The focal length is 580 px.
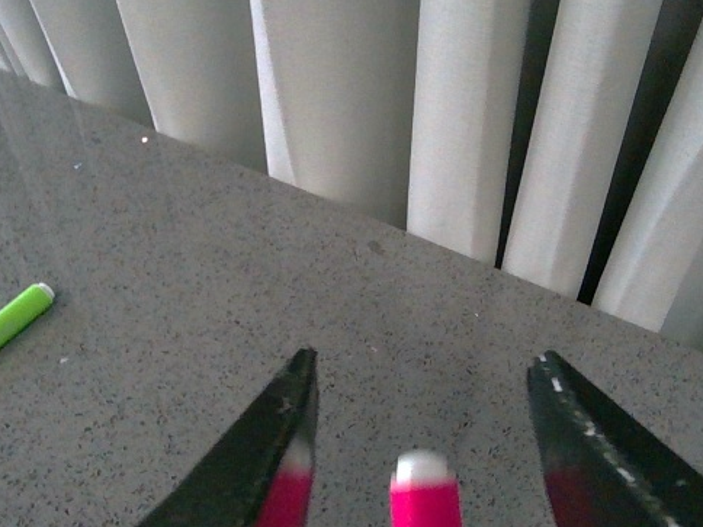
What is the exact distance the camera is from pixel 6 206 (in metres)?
0.44

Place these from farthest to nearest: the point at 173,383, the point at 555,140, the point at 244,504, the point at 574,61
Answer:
1. the point at 173,383
2. the point at 555,140
3. the point at 574,61
4. the point at 244,504

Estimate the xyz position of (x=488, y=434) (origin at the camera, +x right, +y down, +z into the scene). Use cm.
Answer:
(6.8, 8.4, 28.6)

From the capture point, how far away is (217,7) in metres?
0.41

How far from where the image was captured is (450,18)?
27.0cm

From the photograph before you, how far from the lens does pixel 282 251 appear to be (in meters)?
0.39

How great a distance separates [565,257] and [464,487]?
147 mm

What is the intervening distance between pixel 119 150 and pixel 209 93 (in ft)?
0.32

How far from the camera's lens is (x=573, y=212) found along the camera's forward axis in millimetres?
310

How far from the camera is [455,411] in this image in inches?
11.69

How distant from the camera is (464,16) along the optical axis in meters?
0.26

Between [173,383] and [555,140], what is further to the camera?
[173,383]

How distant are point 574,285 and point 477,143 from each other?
0.12 meters

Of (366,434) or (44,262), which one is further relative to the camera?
(44,262)

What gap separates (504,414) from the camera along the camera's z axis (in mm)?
294

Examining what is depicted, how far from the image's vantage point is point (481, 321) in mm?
341

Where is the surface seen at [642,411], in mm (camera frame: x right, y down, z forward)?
(148, 75, 292)

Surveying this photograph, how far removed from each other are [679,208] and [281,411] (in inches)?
10.29

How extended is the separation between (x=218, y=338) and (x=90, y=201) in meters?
0.18

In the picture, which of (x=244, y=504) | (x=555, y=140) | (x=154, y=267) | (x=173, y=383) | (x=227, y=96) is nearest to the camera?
(x=244, y=504)

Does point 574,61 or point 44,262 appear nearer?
point 574,61

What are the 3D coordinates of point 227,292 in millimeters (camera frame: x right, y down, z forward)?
(-77, 18, 362)

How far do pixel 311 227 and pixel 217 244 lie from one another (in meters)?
0.07
